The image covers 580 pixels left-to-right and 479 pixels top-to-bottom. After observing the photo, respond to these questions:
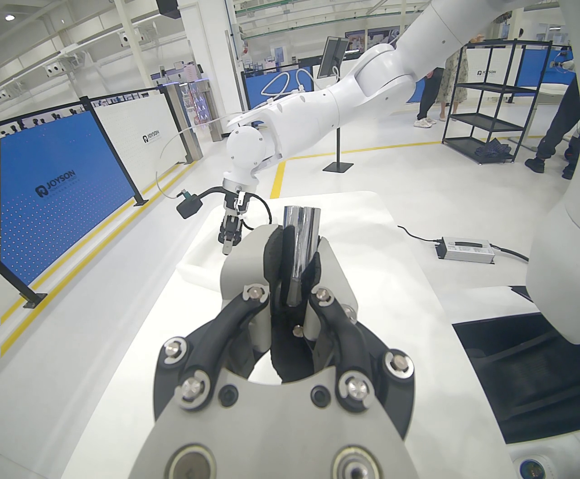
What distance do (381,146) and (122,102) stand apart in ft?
10.861

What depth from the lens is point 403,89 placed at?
14.79 inches

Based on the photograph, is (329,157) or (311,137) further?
(329,157)

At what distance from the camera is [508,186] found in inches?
68.81

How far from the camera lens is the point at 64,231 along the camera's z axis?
1809 mm

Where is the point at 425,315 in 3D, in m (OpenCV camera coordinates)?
(0.263, 0.127, 0.376)

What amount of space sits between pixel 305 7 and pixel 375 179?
4703 mm

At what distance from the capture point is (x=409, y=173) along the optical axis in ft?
7.273

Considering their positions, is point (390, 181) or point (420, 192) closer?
point (420, 192)

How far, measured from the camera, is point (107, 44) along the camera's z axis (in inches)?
165.67

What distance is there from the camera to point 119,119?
2371mm

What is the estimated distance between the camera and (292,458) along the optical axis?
1.89 inches

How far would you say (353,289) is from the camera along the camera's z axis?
0.444 meters

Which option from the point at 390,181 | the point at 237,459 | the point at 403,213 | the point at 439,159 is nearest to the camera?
the point at 237,459

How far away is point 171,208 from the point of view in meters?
2.425

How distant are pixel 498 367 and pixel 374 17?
646.9 cm

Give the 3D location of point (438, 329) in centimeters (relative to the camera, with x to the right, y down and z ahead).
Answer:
(27.0, 14.4, 35.2)

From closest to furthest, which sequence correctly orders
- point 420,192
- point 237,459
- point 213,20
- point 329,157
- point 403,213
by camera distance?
point 237,459, point 403,213, point 420,192, point 329,157, point 213,20

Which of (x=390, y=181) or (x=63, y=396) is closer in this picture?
(x=63, y=396)

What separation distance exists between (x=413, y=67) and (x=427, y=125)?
396.5 centimetres

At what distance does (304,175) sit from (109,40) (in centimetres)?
552.9

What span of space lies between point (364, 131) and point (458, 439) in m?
4.204

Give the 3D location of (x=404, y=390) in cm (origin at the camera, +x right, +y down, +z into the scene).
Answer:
(3.8, 4.4, 6.3)
